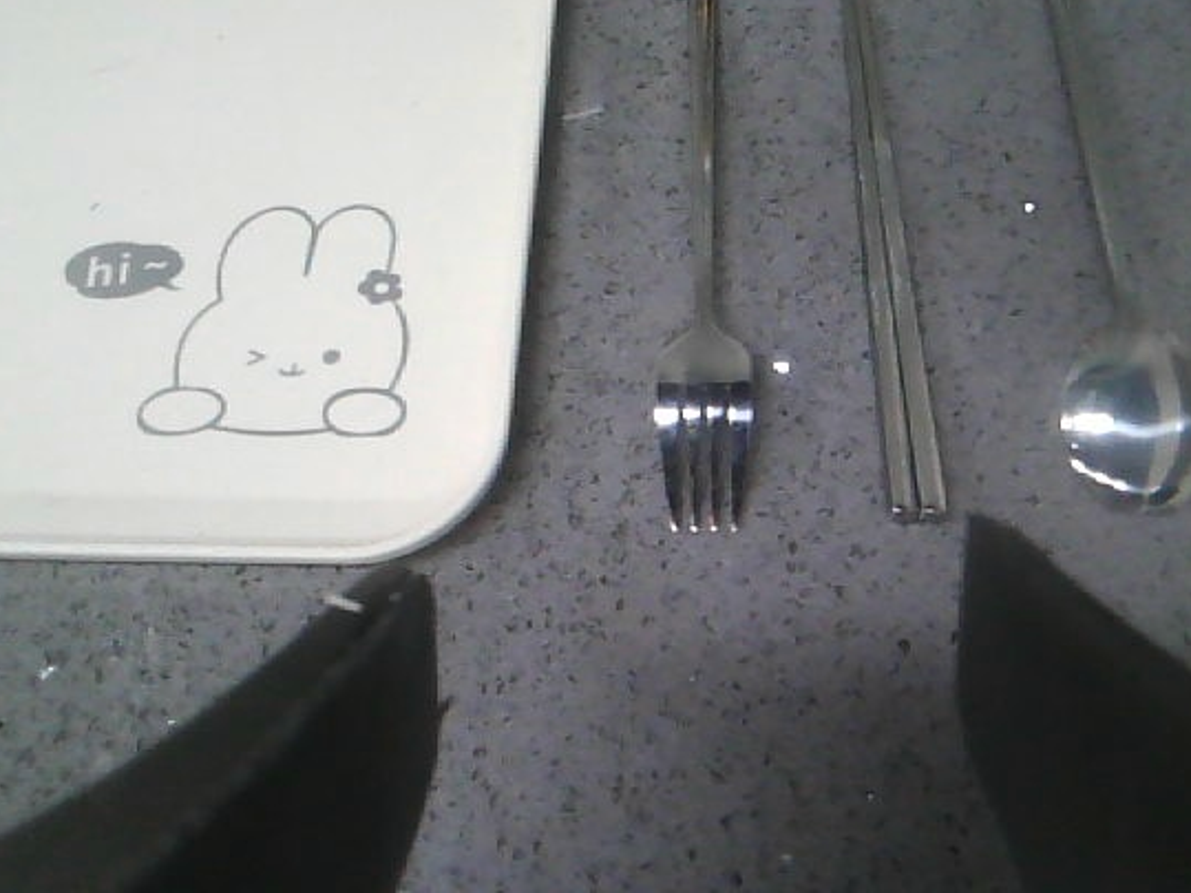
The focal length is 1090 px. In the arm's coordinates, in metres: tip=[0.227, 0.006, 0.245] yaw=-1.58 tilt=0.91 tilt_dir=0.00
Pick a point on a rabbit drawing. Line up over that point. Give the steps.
Rabbit drawing: at (294, 352)
Going straight down, the gripper lands at: (726, 824)
Gap right in the picture ≈ -0.108 m
Gap up in the picture ≈ 0.114 m
Picture right, in the arm's axes = (cos(yaw), sin(yaw)) = (cos(-1.58), sin(-1.58)) = (-0.009, -1.000)
Picture up, in the arm's axes = (-sin(yaw), cos(yaw)) = (1.000, -0.009)
Move = gap right × picture right + gap up × picture up = -0.108 × (-0.009, -1.000) + 0.114 × (1.000, -0.009) = (0.115, 0.107) m
New position = tip + move = (0.227, 0.006) + (0.115, 0.107) = (0.342, 0.113) m
Distance to move = √(0.115² + 0.107²) = 0.157 m
Lined up already (within 0.02 m)? 0.157 ≥ 0.02, so no
